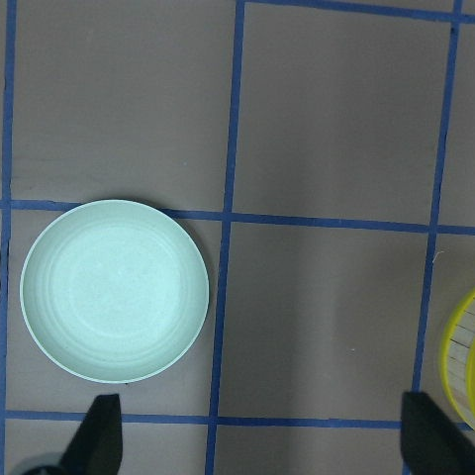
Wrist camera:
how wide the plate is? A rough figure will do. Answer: 202 millimeters
